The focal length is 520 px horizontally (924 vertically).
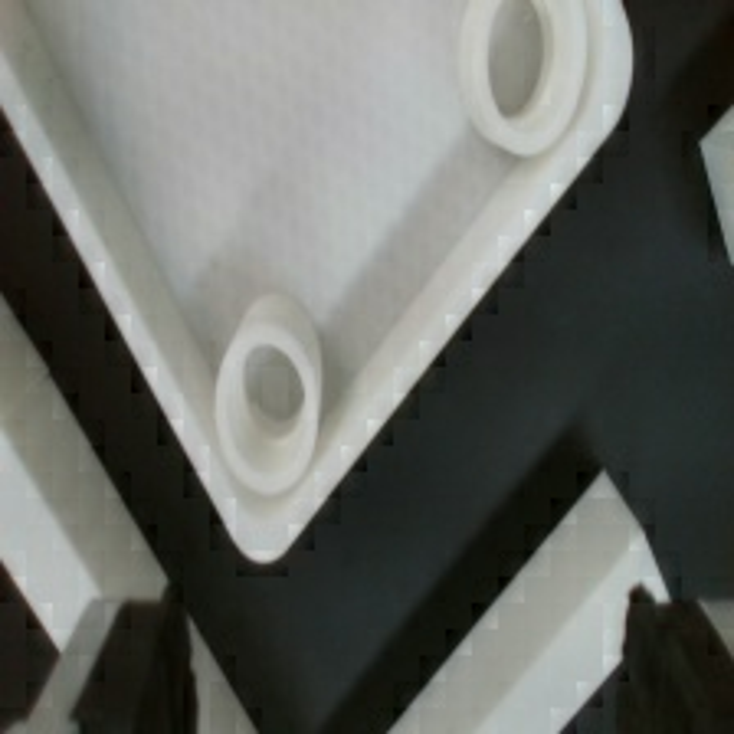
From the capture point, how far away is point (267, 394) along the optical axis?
195mm

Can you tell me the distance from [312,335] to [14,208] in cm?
10.6

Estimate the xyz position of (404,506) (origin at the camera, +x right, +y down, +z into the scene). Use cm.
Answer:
(1.3, 3.3, 20.6)

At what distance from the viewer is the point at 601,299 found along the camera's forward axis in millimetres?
196

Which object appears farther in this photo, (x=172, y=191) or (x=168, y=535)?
(x=168, y=535)

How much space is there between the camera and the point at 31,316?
0.186 meters

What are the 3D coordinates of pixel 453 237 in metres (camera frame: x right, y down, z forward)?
(0.030, -0.025, 0.188)

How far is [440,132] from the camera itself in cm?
18.1

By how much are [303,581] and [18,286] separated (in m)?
0.120

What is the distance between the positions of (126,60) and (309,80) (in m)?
0.061

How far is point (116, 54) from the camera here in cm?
17.3

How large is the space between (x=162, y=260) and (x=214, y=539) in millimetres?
64

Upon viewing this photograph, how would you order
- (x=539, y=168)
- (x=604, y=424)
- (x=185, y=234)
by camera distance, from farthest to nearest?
1. (x=604, y=424)
2. (x=185, y=234)
3. (x=539, y=168)

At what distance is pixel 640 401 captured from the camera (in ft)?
0.668

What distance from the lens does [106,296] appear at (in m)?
0.163

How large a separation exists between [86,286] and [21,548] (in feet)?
0.177

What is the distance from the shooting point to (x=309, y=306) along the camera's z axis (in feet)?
0.623

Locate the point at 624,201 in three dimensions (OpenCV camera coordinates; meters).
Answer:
(0.092, -0.033, 0.190)

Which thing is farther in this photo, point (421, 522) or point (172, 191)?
point (421, 522)

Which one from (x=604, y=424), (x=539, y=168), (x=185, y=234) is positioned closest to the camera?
(x=539, y=168)

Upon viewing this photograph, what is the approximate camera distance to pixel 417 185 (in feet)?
0.604

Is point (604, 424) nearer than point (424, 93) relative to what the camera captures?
No

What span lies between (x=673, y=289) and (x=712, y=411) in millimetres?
35
